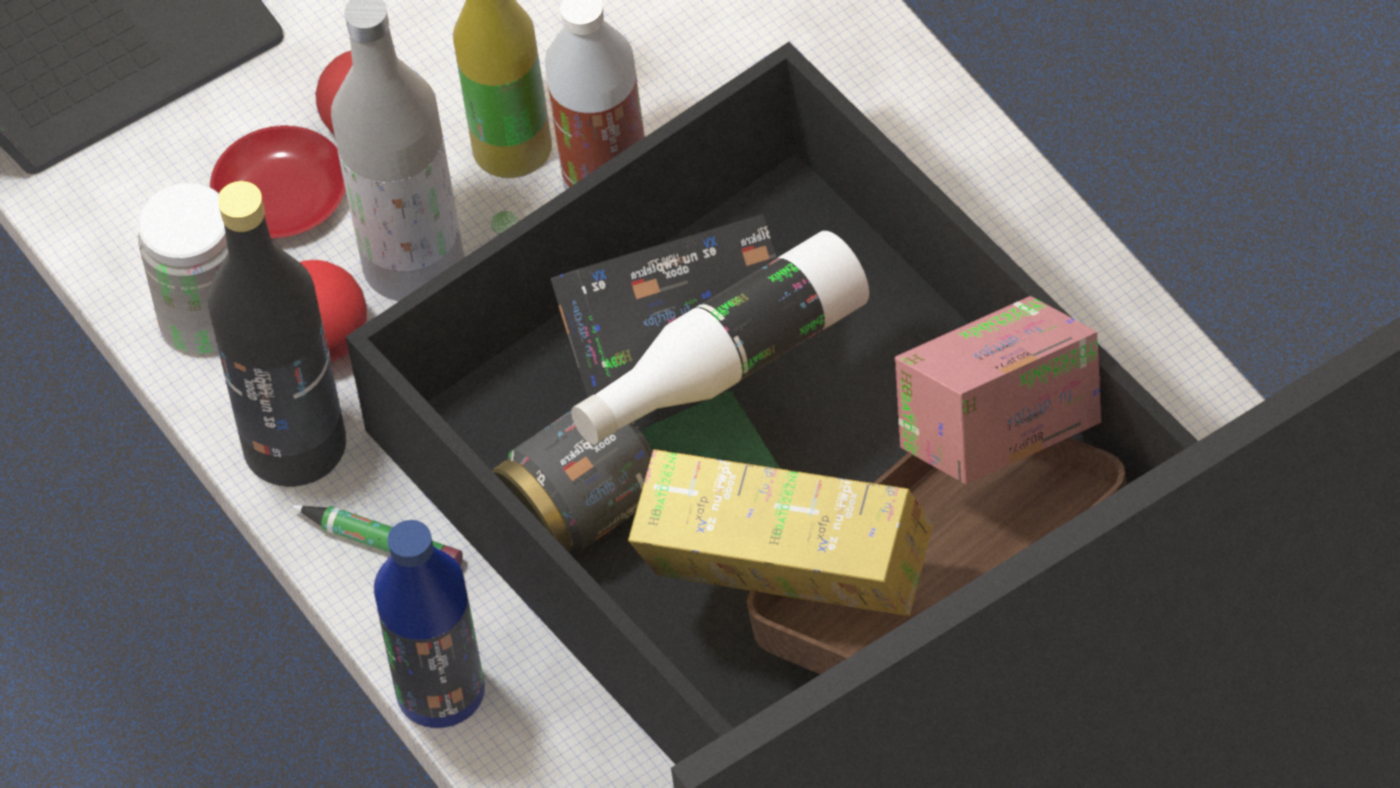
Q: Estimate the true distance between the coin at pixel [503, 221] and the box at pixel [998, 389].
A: 48 centimetres
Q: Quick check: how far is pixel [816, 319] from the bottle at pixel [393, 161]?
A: 32 centimetres
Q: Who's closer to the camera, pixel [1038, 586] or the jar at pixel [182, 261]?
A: pixel [1038, 586]
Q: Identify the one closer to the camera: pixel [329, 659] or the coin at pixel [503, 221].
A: the coin at pixel [503, 221]
